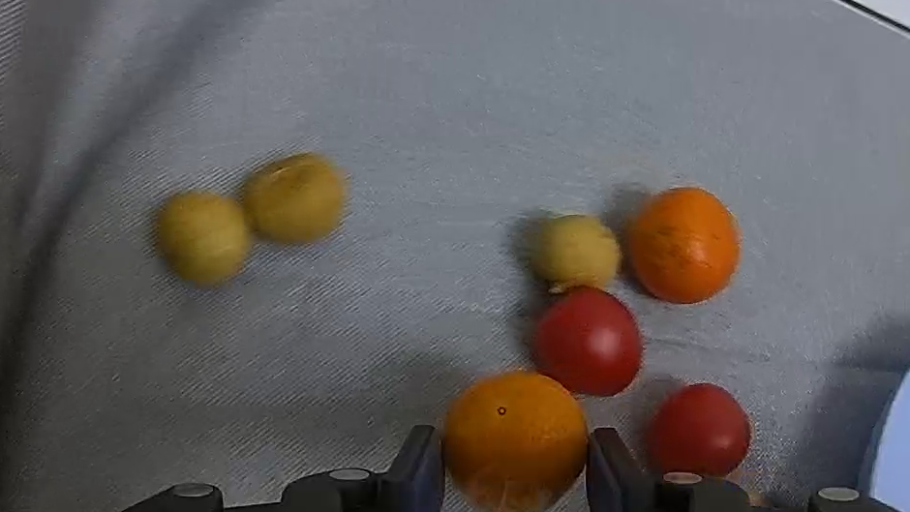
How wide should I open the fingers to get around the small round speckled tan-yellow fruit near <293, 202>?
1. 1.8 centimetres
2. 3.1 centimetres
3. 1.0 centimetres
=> 2
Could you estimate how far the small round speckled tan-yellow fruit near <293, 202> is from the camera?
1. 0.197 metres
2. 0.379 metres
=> 1
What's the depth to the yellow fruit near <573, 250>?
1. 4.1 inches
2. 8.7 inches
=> 2
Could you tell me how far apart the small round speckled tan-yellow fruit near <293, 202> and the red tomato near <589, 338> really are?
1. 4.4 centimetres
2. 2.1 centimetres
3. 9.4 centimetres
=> 3
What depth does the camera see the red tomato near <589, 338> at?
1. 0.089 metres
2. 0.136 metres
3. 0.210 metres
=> 3
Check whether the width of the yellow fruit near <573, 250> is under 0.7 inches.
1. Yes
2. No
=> 2
